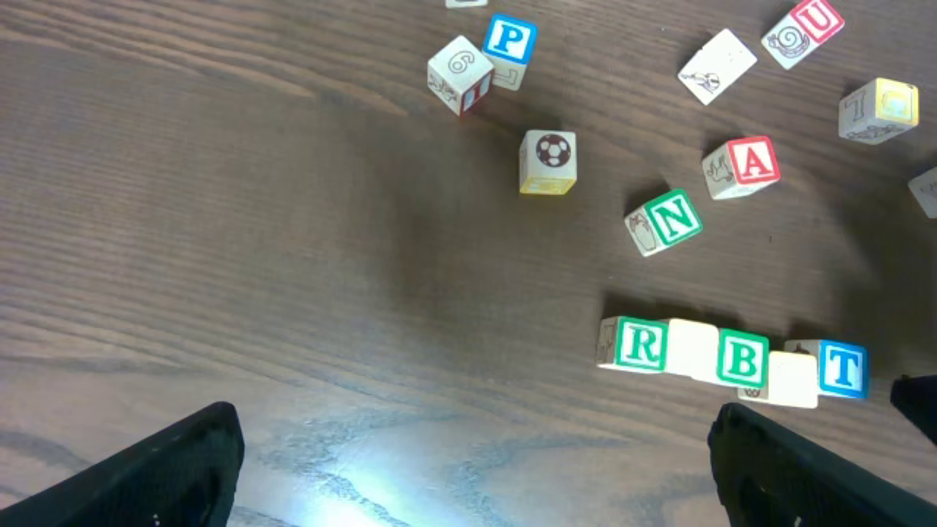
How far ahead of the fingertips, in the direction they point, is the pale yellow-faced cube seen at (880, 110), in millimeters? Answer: 252
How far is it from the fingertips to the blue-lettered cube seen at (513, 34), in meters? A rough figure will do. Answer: 0.27
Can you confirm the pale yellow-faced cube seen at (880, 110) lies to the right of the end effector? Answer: Yes.
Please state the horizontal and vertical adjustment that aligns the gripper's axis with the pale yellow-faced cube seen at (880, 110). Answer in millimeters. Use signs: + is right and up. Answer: [269, 27]
